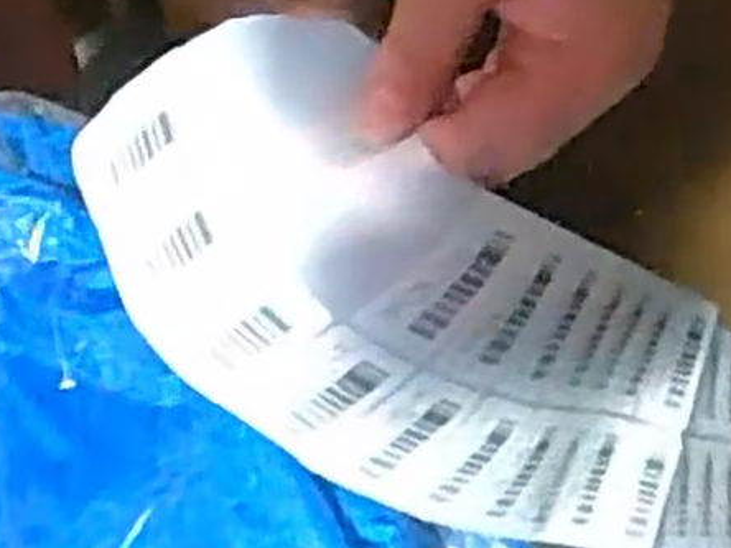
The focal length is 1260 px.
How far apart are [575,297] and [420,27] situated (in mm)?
115

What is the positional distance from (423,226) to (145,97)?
0.092 m

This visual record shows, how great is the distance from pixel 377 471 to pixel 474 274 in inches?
3.07

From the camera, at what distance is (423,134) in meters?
0.299

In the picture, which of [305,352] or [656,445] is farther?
[656,445]

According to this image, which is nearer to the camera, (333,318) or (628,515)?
(333,318)

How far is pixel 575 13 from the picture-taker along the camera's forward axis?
0.945ft

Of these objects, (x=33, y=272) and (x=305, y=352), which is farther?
(x=33, y=272)

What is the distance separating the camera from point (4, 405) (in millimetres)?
438

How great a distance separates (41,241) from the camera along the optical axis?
0.454 meters

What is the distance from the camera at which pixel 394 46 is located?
0.302 meters

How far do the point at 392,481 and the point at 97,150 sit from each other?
132 mm

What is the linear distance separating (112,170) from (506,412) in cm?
13.8

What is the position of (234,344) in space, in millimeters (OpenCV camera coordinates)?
(-36, 19, 342)

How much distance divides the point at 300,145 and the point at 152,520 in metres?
0.159

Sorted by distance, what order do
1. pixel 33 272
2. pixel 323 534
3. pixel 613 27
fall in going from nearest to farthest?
pixel 613 27 → pixel 323 534 → pixel 33 272

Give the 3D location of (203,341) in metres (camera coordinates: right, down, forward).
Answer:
(-0.044, 0.018, 0.344)

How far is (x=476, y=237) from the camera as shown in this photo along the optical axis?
0.323 meters

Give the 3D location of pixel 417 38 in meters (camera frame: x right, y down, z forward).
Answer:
(0.012, -0.056, 0.299)

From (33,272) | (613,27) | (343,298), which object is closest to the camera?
(613,27)

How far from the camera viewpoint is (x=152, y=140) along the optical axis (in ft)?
1.134

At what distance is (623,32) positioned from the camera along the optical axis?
29.1cm

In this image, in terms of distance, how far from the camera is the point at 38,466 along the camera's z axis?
1.403 ft
